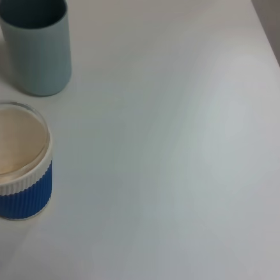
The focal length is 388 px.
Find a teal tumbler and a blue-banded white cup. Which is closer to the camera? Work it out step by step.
Teal tumbler: pixel (36, 45), depth ≈ 38.1 cm
Blue-banded white cup: pixel (4, 163), depth ≈ 33.5 cm
Depths: 33.5 < 38.1
Answer: blue-banded white cup
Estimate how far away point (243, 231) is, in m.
0.377
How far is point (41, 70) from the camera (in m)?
0.412
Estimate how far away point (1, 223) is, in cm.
35.1
